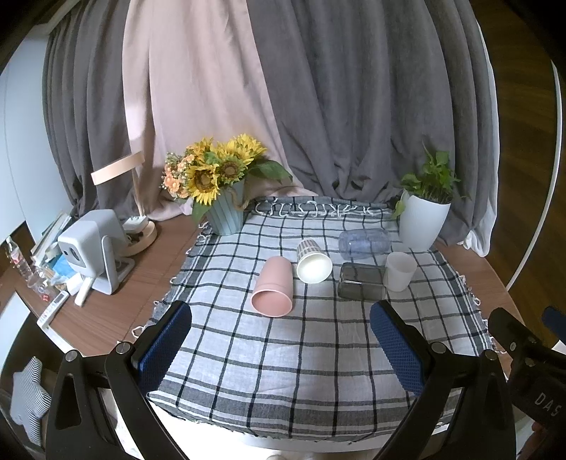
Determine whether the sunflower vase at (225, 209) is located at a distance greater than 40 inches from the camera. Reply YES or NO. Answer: NO
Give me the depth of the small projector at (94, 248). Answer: 14.6 inches
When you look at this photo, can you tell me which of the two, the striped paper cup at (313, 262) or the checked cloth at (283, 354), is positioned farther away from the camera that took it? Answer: the striped paper cup
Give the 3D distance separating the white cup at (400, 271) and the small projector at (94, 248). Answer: 26.5 inches
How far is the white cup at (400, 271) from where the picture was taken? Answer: 14.9 inches
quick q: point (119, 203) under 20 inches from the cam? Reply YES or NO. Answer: NO
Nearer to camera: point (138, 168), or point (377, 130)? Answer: point (377, 130)
